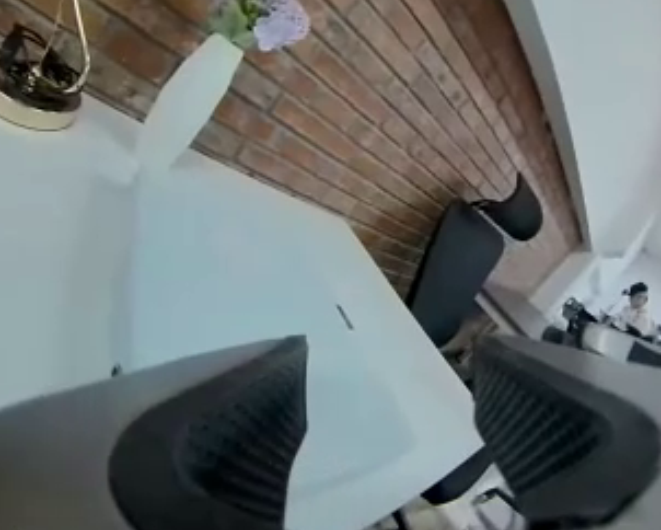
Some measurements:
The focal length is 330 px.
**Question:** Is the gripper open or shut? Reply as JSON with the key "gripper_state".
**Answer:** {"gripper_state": "open"}

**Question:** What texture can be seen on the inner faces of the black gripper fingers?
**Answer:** The inner faces of the black gripper fingers have a ridged, grid-like texture.

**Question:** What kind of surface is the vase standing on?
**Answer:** The vase is standing on a white tabletop.

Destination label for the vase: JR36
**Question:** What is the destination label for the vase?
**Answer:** The destination label for the vase is JR36.

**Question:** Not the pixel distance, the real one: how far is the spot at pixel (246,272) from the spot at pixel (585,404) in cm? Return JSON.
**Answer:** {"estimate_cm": 44.6}

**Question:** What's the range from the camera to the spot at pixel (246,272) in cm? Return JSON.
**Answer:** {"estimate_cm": 47.5}

